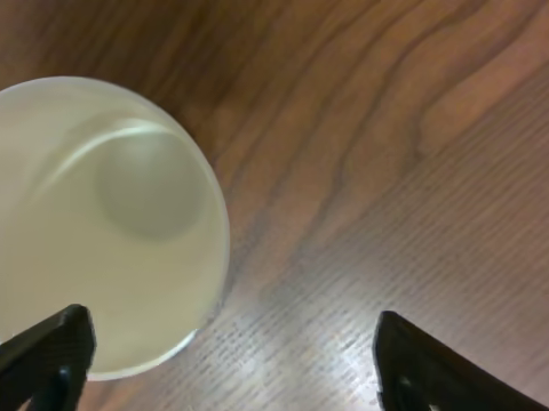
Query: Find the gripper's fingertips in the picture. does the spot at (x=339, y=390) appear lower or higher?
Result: lower
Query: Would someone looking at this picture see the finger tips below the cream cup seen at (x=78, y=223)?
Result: yes
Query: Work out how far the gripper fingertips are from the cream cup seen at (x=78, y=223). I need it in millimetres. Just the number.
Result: 106
